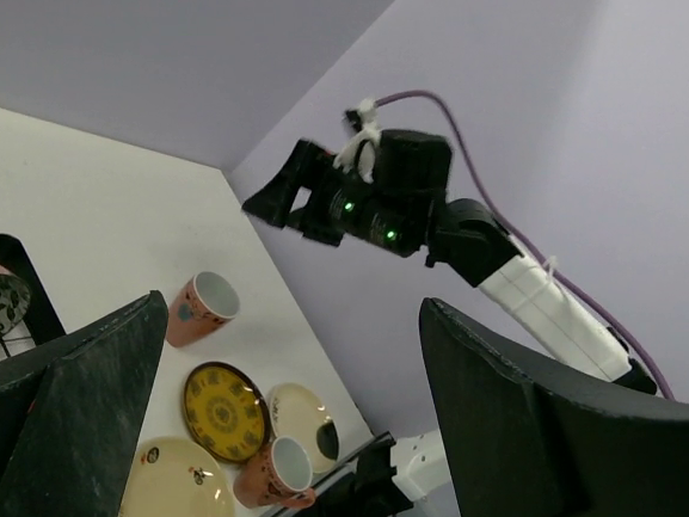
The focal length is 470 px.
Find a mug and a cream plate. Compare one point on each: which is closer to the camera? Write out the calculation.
Mug: at (276, 475), depth: about 54.7 cm
Cream plate: at (300, 416), depth: about 77.5 cm
Compare the depths: 54.7 < 77.5
Closer to the camera: mug
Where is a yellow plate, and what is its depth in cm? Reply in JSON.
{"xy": [225, 412], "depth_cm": 66.1}
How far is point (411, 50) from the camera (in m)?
0.956
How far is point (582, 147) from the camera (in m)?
0.796
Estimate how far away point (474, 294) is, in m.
0.867
